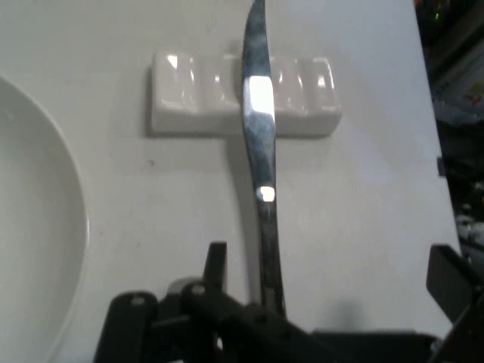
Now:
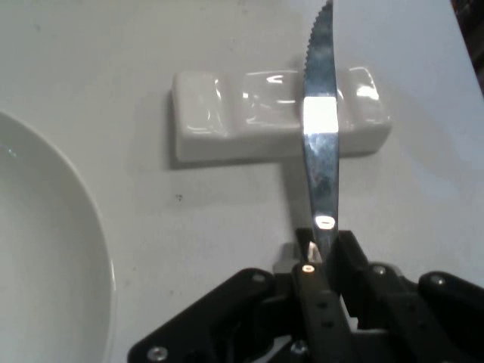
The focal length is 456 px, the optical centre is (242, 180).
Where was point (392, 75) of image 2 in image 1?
[352, 67]
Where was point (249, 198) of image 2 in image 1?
[213, 168]
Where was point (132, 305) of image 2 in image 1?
[104, 252]
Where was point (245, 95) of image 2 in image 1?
[216, 76]
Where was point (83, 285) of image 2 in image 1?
[62, 232]
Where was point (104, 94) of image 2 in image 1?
[89, 65]
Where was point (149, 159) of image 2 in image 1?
[126, 127]
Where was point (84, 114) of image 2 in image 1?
[70, 82]
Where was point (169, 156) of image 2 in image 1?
[144, 125]
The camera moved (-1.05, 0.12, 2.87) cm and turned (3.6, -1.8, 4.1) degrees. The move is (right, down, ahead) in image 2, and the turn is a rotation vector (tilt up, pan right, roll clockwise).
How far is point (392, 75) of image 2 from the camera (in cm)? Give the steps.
In image 1: (352, 67)
Lens distortion: small
Corrected for the turn = (352, 67) rotated by (-3.6, 1.8, -4.1) degrees = (358, 88)
Parallax in x = 358 - 392 = -34 px
Pixels from centre = 358 - 242 = 116 px
Depth = (focal length × move right - pixels from centre × move ahead) / parallax = (456 × (-1.05) - 116 × 2.87) / (-34) = (-478.8 - 332.92) / (-34) = -811.72 / (-34) = 23.9 cm
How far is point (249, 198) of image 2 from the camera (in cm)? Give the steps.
In image 1: (213, 168)
Lens distortion: small
Corrected for the turn = (213, 168) rotated by (-3.6, 1.8, -4.1) degrees = (228, 198)
Parallax in x = 228 - 249 = -21 px
Pixels from centre = 228 - 242 = -14 px
Depth = (focal length × move right - pixels from centre × move ahead) / parallax = (456 × (-1.05) - (-14) × 2.87) / (-21) = (-478.8 - (-40.18)) / (-21) = -438.62 / (-21) = 20.9 cm
